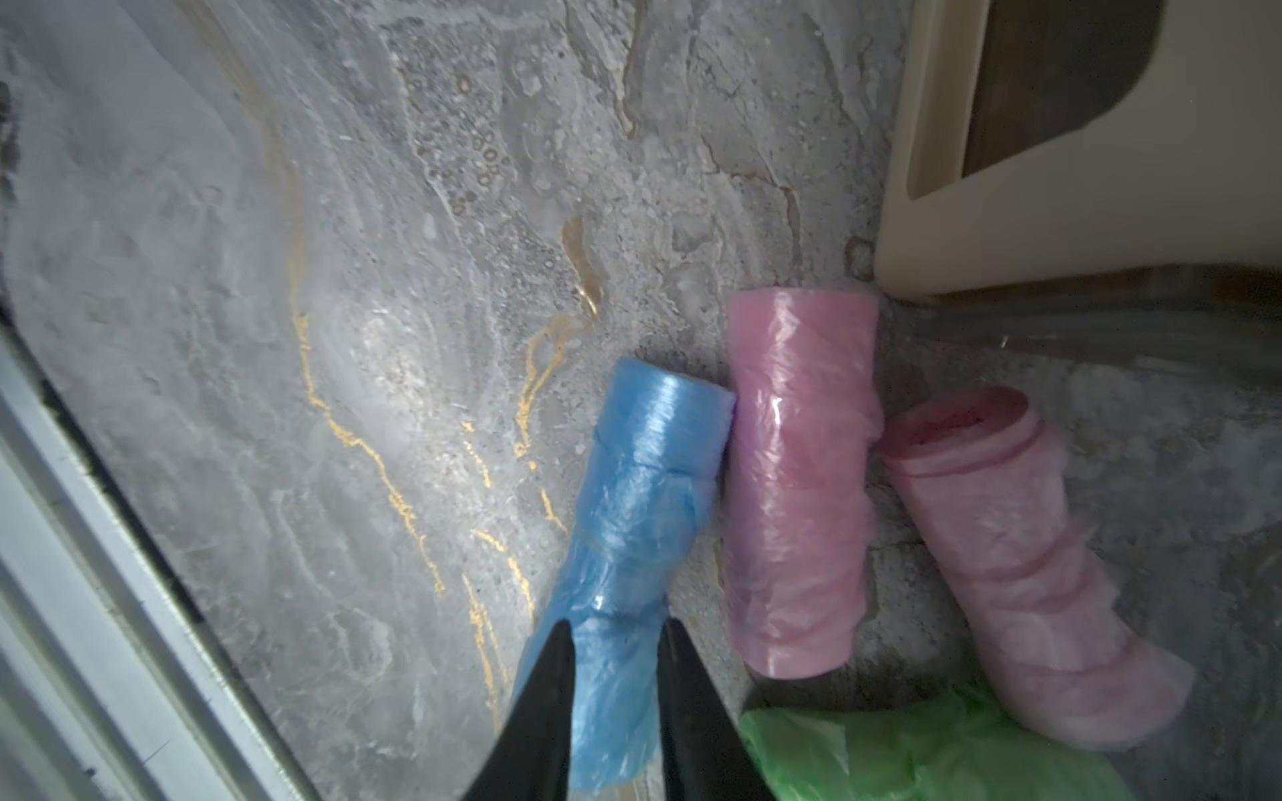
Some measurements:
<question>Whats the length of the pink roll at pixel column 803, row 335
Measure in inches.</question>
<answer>~4.1 in</answer>
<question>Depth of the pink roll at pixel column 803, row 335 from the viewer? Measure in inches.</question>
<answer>~4.8 in</answer>
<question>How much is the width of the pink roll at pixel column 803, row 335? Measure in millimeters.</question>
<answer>~39 mm</answer>
